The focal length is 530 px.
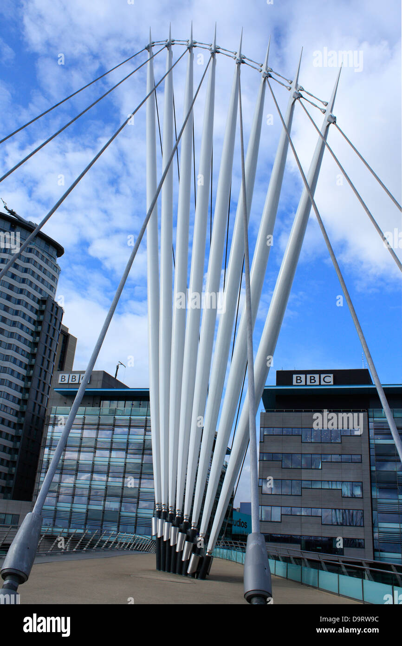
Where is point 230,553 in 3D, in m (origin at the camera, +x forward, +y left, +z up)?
(41.56, -2.28, -18.09)

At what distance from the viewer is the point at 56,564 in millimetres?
22891

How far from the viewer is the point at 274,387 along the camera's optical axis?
7444 cm

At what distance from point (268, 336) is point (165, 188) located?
998cm

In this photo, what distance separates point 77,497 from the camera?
72812 millimetres

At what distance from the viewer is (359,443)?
67.2 m

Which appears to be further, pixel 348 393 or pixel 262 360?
pixel 348 393

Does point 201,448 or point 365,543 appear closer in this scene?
point 201,448

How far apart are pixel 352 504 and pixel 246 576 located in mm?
62920

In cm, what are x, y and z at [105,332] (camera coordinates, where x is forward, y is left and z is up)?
(1203, 217, -21)

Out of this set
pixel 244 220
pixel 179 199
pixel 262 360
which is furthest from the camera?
pixel 179 199

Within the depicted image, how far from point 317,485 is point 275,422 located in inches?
383

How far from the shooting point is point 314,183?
21891 mm

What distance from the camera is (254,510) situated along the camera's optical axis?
28.0 feet

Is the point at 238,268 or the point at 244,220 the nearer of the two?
the point at 244,220

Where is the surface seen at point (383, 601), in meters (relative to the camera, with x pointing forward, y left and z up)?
(14.23, -4.92, -7.48)

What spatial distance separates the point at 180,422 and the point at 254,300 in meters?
6.52

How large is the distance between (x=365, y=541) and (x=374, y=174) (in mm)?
56968

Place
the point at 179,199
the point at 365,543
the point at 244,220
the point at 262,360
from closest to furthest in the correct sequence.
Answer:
1. the point at 244,220
2. the point at 262,360
3. the point at 179,199
4. the point at 365,543

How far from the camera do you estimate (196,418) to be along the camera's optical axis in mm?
23531

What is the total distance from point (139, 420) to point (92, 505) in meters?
13.0

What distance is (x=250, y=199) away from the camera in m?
24.1

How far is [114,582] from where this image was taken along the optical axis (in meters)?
18.2
